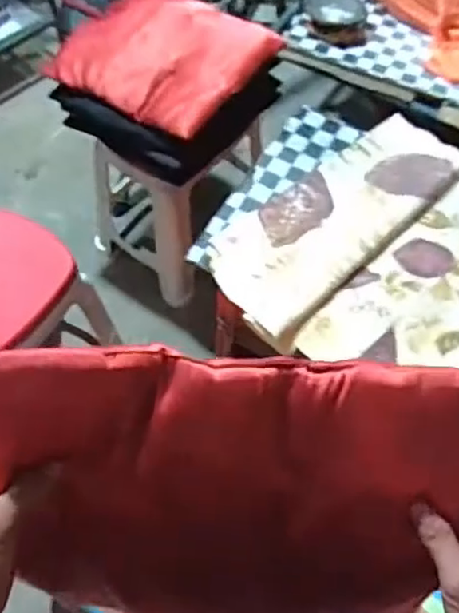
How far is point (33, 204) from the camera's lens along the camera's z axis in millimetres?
1742

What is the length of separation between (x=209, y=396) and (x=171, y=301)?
3.719 feet

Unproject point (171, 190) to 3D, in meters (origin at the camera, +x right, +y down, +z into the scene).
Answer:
(-0.127, -0.250, 1.396)

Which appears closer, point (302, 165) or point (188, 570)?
point (188, 570)

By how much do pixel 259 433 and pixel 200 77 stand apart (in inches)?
36.03

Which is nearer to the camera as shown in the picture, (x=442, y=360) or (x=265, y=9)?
(x=442, y=360)

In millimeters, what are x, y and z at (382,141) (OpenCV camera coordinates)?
(293, -316, 1244)

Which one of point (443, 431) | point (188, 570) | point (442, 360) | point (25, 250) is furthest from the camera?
point (25, 250)

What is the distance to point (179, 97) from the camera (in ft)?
3.923

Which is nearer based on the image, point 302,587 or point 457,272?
point 302,587

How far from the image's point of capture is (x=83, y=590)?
493 mm

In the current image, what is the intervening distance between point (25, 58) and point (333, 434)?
1.880 meters

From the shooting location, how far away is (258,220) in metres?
1.158

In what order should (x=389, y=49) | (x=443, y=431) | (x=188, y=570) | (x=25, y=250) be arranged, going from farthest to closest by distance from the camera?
(x=389, y=49) → (x=25, y=250) → (x=188, y=570) → (x=443, y=431)

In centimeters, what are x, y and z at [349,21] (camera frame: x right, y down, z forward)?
(28.0, -66.7, 152.9)

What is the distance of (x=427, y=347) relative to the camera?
3.437 feet

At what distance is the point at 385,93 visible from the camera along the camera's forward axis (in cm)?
144.5

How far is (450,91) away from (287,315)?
748 millimetres

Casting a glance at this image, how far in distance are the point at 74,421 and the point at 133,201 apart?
1.324m

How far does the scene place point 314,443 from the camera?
1.454ft

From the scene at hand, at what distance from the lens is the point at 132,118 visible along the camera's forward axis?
1.218m

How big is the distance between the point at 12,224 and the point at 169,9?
1.741 ft

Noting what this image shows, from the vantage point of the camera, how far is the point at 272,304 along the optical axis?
106.2cm
